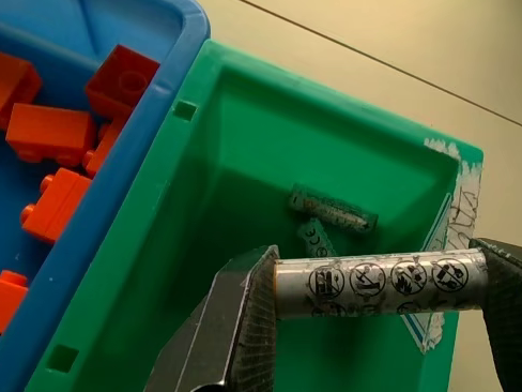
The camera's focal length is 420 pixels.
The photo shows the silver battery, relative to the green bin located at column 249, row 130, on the right.
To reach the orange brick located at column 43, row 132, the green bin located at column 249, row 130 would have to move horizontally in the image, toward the left.
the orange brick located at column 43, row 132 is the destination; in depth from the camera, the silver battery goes farther
